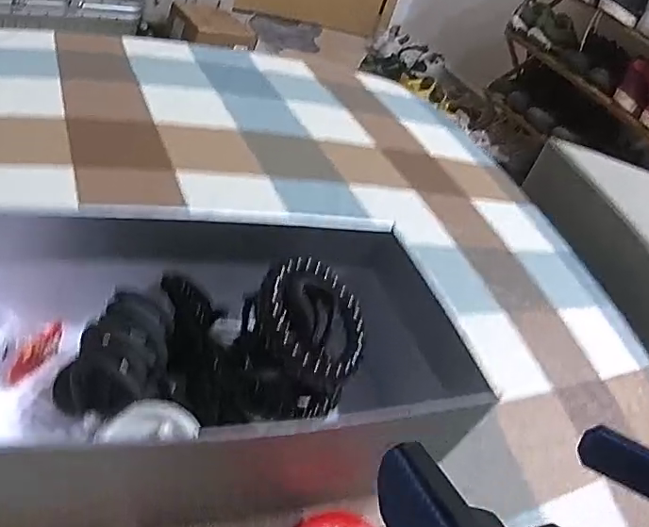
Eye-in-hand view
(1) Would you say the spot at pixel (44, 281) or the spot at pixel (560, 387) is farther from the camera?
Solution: The spot at pixel (560, 387).
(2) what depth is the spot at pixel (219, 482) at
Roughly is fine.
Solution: 16cm.
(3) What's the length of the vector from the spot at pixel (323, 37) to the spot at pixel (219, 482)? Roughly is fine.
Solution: 232cm.
